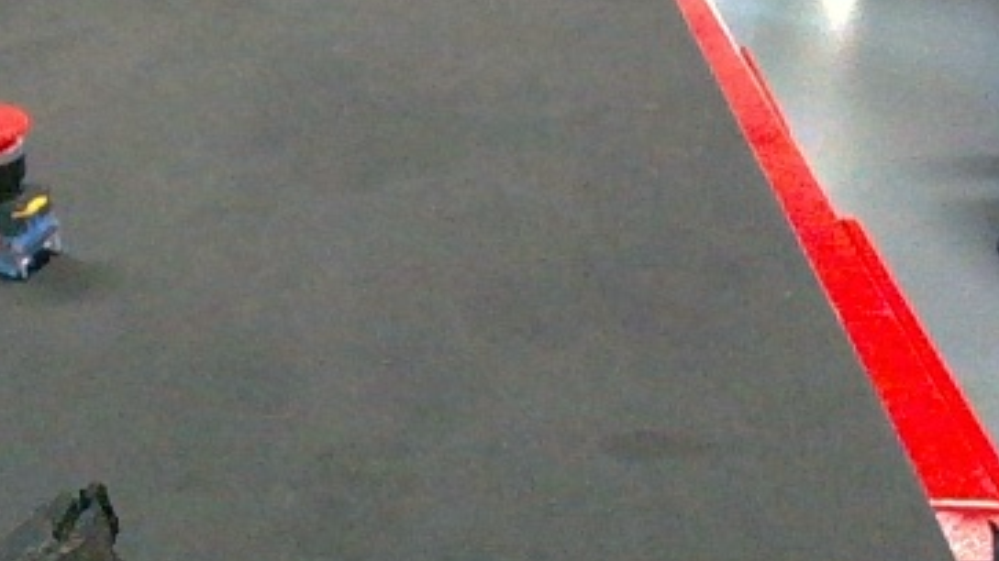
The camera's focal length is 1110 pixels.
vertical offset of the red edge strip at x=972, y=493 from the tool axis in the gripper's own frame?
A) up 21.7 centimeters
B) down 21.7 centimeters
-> B)
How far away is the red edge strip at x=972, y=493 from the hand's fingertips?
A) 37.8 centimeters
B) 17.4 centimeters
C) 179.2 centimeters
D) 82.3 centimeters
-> A)
